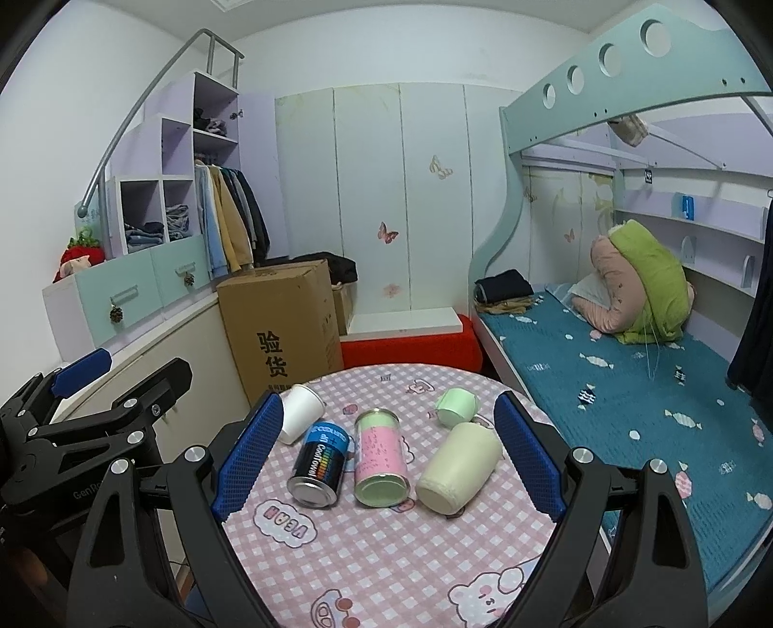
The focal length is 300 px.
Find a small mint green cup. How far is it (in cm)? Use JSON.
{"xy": [457, 407], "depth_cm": 43.3}
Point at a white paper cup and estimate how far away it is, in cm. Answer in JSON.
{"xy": [300, 414], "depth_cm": 45.2}
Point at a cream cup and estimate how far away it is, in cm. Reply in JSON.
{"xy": [458, 467], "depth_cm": 29.8}
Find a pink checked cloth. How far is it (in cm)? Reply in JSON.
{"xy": [386, 555], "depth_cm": 25.5}
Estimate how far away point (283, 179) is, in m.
1.642
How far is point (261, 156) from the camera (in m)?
1.516
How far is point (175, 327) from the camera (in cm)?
88.6
